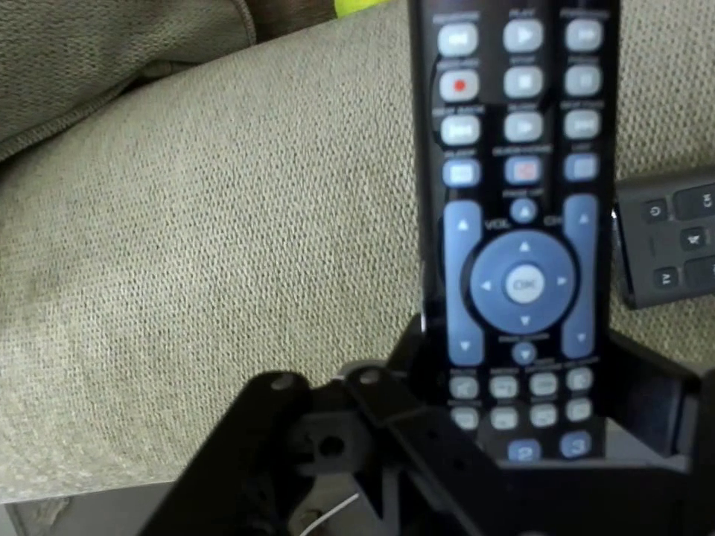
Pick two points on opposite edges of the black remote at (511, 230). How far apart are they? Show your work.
Real span ≈ 5.0 cm
Endpoints: (421, 230), (610, 230)
Apparent span = 610 − 421 = 189 px
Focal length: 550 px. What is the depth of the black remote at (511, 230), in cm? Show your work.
Depth = focal length × real span ÷ apparent span = 550 × 5.0 ÷ 189 = 14.6 cm
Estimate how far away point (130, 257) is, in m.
0.28
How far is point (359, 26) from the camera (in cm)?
29.5
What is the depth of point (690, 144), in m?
0.22
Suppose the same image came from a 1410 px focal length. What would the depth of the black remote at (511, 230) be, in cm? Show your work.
Depth = focal length × real span ÷ apparent span = 1410 × 5.0 ÷ 189 = 37.3 cm
